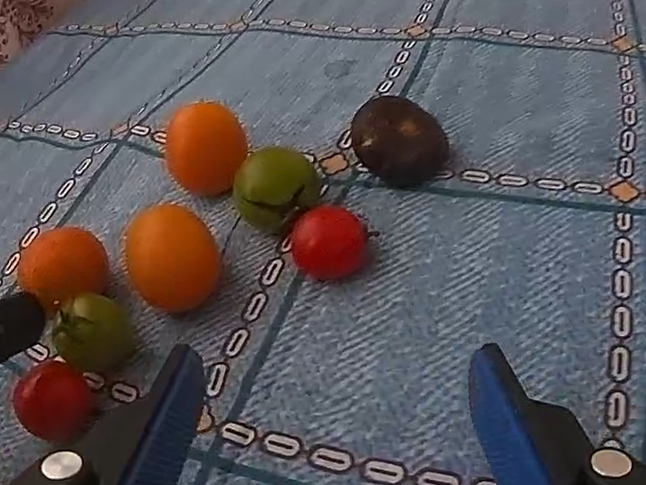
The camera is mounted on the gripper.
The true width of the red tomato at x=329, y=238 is 2.6 cm.
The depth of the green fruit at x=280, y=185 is 20.8 cm.
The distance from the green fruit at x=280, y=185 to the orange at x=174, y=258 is 4.8 cm.
